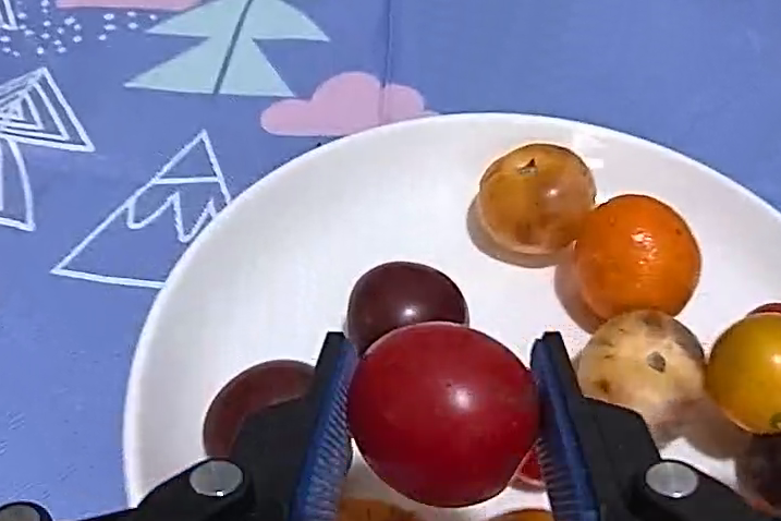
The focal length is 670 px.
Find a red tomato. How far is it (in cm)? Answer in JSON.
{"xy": [441, 407], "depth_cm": 9.8}
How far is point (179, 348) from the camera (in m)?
0.19
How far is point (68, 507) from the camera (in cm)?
16.7
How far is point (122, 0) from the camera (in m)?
0.37
